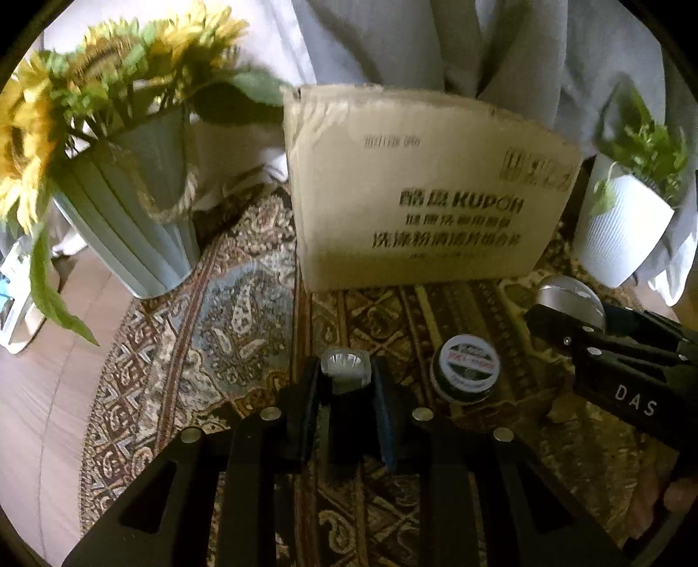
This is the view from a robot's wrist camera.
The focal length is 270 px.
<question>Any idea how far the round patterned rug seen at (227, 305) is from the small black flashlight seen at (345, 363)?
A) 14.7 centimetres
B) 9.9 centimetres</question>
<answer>A) 14.7 centimetres</answer>
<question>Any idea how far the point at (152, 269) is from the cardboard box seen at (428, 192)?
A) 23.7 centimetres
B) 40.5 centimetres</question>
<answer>A) 23.7 centimetres</answer>
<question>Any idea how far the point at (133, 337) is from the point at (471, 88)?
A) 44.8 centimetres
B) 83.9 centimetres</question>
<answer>A) 44.8 centimetres</answer>
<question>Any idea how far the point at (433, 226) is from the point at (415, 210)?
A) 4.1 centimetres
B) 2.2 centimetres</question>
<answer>B) 2.2 centimetres</answer>
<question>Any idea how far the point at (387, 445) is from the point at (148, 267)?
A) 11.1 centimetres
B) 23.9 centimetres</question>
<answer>B) 23.9 centimetres</answer>
